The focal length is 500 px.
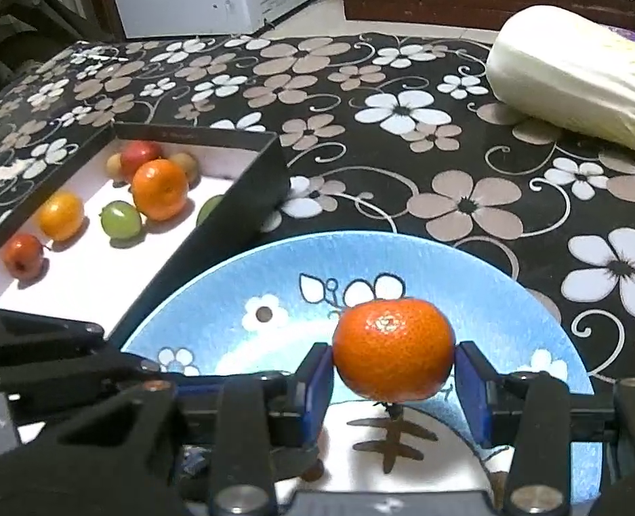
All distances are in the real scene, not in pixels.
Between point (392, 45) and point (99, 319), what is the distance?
1.295ft

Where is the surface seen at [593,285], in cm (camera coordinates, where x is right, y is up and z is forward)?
(14.2, -1.6, 23.3)

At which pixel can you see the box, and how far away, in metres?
(125, 262), 0.314 metres

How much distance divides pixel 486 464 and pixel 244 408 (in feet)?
0.437

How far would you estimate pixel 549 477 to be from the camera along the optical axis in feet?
0.196

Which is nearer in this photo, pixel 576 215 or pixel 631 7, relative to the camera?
pixel 576 215

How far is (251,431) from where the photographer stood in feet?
0.251

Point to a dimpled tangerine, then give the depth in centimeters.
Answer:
(393,349), 13.2 centimeters

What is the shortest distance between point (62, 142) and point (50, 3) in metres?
1.077

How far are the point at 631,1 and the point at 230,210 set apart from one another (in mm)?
1587

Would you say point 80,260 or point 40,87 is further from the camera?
point 40,87

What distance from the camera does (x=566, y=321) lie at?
22.2cm

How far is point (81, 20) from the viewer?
1326 millimetres

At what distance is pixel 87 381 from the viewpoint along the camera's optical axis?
15.8cm

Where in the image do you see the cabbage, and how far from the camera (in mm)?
(612,96), 275 mm

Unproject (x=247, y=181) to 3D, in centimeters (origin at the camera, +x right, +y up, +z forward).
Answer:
(-4.1, 4.4, 28.6)

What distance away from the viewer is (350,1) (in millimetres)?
1772

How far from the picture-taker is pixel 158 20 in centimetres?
198.9

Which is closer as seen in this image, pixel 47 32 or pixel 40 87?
pixel 40 87

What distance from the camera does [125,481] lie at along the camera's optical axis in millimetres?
60
